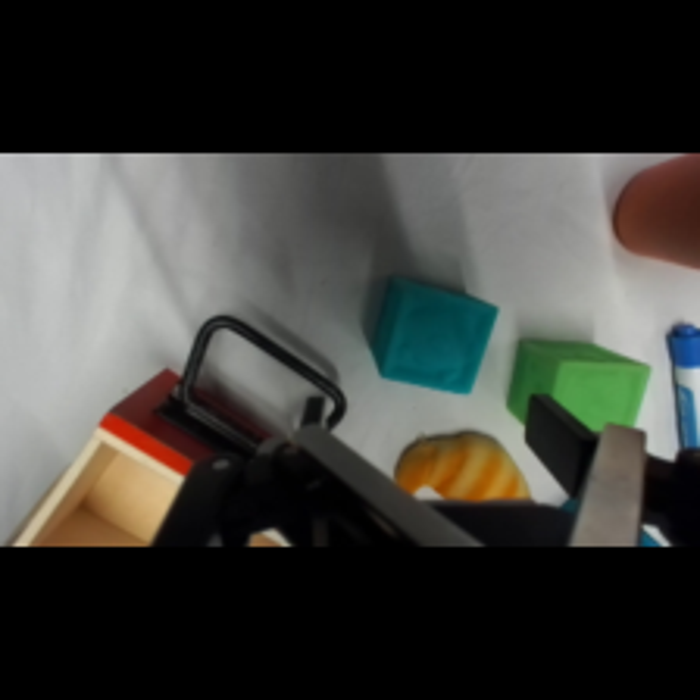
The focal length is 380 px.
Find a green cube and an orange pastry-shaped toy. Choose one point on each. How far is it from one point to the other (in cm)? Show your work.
Green cube: pixel (576, 382), depth ~ 23.4 cm
Orange pastry-shaped toy: pixel (454, 467), depth ~ 27.4 cm
Gap across the image ~ 9.1 cm
Depth gap = 27.4 - 23.4 = 4.0 cm
Total distance = sqrt(gap across the image**2 + depth gap**2) = sqrt(9.1**2 + 4.0**2) = 9.9 cm
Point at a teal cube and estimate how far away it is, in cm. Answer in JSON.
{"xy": [432, 332], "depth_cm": 21.7}
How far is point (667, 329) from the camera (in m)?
0.279
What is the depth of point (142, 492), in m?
0.280
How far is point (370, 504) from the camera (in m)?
0.079
